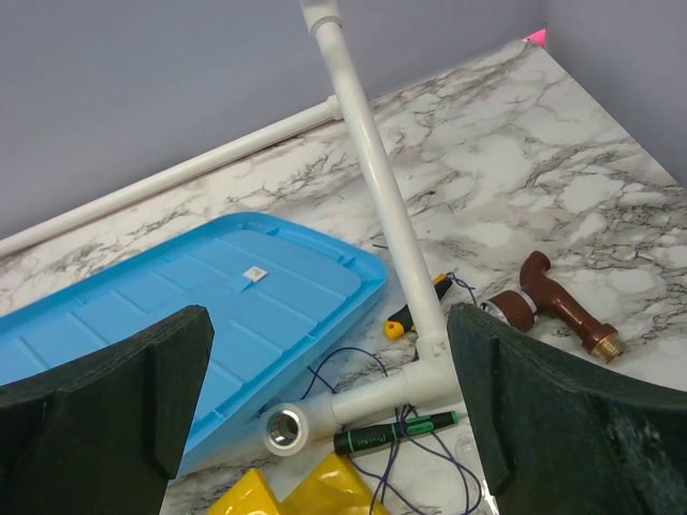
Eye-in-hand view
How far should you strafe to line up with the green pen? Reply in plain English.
0.025 m right, approximately.
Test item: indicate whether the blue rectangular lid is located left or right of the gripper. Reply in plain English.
Left!
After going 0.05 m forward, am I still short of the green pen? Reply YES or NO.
NO
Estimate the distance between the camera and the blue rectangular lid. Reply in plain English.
About 0.402 m.
